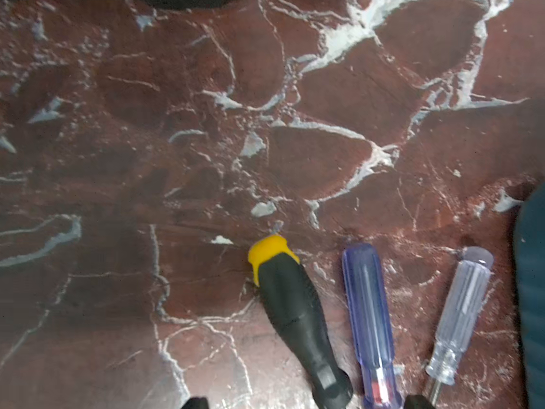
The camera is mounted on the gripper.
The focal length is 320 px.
### Camera-to-surface at (141, 201) range? Answer in inches. A rough figure will do. Spell it out.
Six inches.

### Looking at this photo, what's the depth of the surface at (316, 114)? Answer in inches. A rough figure will do. Spell it out.
Seven inches.

### Of the surface at (71, 324) and the surface at (436, 146), which has the smaller depth?
The surface at (71, 324).

### Camera distance of the surface at (349, 230)? Answer in inches. A rough figure will do. Spell it out.
Seven inches.

### What's the z-distance of the surface at (191, 120) from the camera? Answer in inches. A rough figure will do. Spell it out.
Seven inches.

### Say the depth of the surface at (463, 150). Answer in inches. A rough figure will do. Spell it out.
Eight inches.

